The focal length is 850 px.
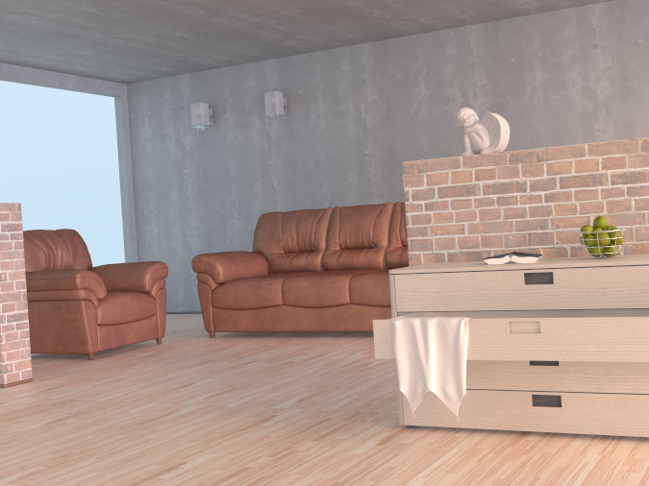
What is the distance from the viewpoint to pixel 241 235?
8577 mm

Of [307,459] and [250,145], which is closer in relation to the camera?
[307,459]

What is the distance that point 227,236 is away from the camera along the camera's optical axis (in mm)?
8664

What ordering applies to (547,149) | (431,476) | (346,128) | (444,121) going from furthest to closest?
(346,128)
(444,121)
(547,149)
(431,476)

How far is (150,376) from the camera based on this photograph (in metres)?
4.99

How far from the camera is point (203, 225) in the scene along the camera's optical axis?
8.80 m

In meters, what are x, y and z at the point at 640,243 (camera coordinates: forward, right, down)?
(3.22, 1.22, 0.00)

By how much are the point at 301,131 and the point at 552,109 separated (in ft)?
7.98

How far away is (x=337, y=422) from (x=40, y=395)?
195cm

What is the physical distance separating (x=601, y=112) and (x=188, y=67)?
404 centimetres

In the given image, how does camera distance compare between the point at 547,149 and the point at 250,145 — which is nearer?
the point at 547,149

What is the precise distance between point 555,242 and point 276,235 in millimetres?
3980

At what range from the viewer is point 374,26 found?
7163 millimetres

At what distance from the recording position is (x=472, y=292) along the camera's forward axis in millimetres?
3093

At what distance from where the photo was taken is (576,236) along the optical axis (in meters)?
3.34

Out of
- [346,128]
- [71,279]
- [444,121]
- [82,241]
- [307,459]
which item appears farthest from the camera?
[346,128]

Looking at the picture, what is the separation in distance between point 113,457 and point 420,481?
1216mm

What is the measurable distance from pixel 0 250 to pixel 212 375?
141 cm

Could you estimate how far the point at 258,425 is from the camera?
3.52 meters

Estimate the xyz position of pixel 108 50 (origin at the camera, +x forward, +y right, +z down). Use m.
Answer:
(7.55, -1.89, -1.69)

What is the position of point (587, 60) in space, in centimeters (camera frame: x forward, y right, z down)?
(682, 215, -149)

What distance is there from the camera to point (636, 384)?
2821mm

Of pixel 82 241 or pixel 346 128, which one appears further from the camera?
pixel 346 128
